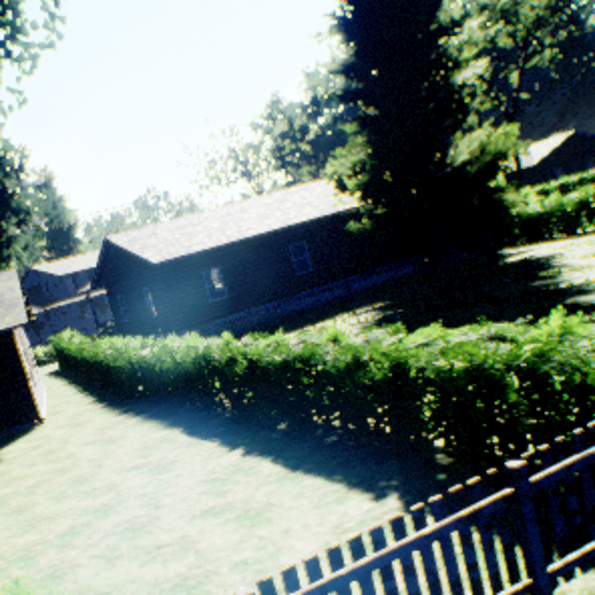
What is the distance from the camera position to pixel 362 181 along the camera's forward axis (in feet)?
106

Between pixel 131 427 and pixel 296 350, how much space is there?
276 inches

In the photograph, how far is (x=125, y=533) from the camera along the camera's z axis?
9296mm

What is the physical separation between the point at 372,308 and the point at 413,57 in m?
12.1

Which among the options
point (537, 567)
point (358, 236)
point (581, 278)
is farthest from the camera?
point (358, 236)

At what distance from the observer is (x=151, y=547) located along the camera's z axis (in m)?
8.57

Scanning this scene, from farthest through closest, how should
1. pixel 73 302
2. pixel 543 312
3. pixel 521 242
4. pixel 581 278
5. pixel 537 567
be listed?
pixel 73 302
pixel 521 242
pixel 581 278
pixel 543 312
pixel 537 567

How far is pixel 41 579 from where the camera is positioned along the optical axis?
8.18 meters

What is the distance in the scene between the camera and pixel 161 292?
30.7m

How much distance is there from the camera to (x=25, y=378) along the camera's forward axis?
20.8 metres

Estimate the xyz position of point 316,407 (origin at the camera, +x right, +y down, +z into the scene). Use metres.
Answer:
(0.28, 2.00, 11.65)

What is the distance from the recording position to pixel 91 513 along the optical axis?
1056cm

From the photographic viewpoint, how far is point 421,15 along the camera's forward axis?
106 feet

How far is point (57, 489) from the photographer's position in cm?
1254

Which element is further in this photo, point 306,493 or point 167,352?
point 167,352

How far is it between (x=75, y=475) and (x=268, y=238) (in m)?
21.4

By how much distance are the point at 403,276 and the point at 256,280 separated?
9040mm

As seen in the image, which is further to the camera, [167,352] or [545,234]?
[545,234]

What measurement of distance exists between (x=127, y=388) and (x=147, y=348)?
2.48 metres

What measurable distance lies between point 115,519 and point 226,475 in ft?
6.97

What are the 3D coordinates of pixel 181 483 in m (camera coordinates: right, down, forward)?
(-2.10, 3.39, 11.17)

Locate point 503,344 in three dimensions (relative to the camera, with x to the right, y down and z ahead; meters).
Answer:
(2.36, 0.64, 8.39)

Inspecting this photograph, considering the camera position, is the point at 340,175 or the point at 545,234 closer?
the point at 340,175
